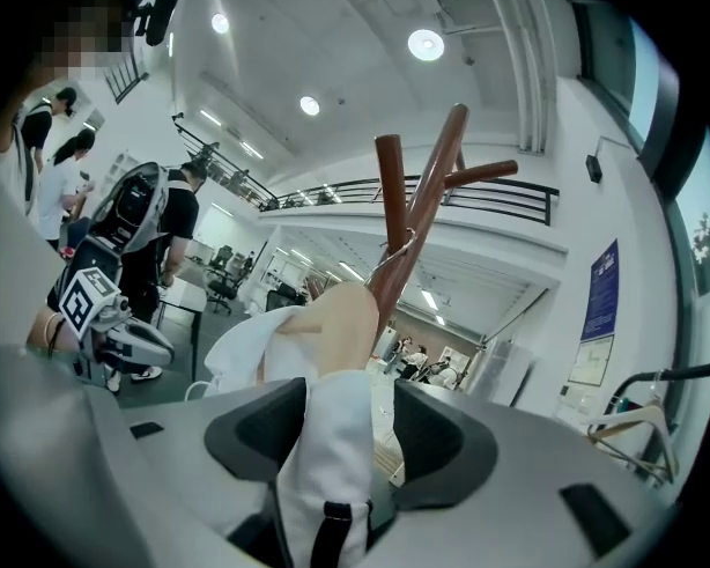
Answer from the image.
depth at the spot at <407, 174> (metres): 3.0
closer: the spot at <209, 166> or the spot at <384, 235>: spot at <384, 235>
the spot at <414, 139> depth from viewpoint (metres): 3.1
